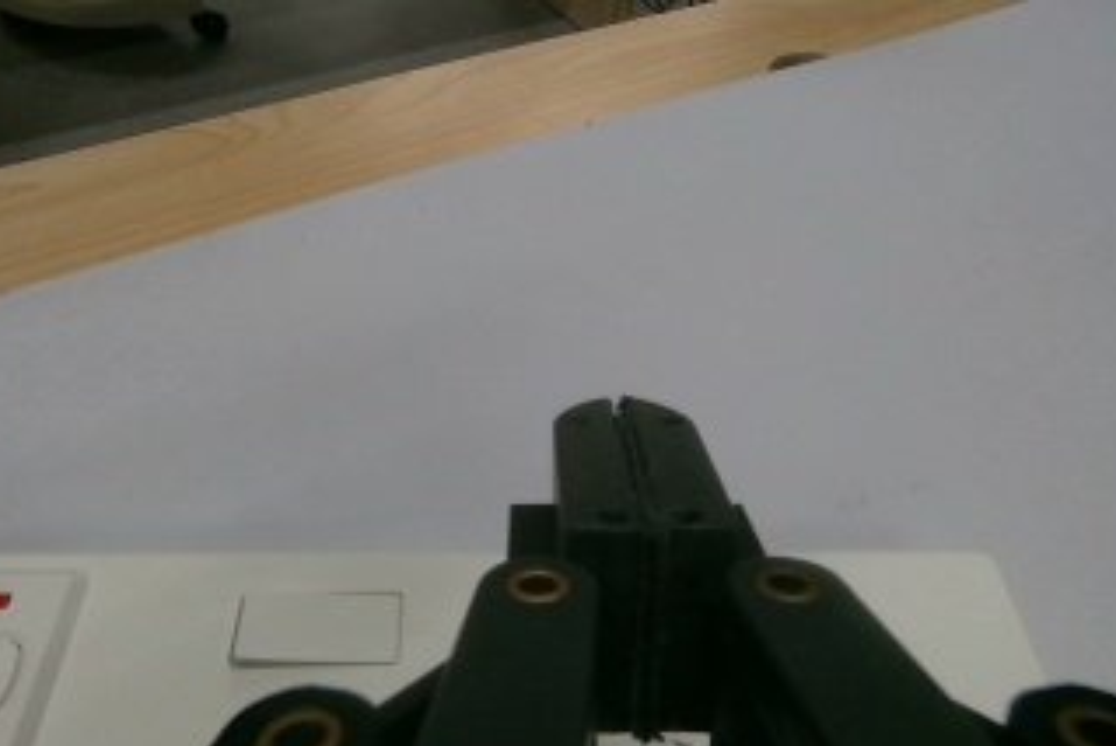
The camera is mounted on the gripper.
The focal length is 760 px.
[request] Find the blank rectangular cover. Give the pixel, then the depth in cm.
[reply] x=320, y=628, 13.8cm
